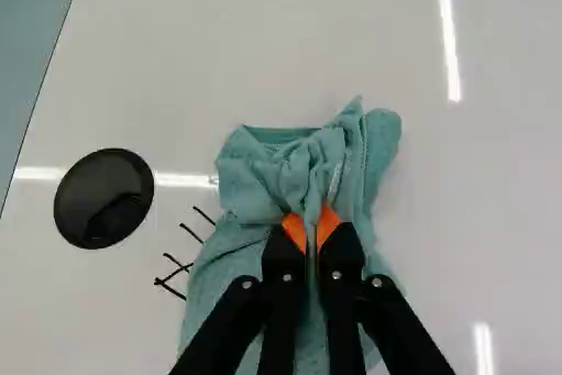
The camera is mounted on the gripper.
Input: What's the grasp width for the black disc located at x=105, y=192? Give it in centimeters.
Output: 9.0 cm
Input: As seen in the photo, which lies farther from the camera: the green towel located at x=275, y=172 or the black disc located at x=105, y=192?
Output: The black disc
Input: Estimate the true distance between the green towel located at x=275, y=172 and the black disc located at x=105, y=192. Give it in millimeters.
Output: 166 mm
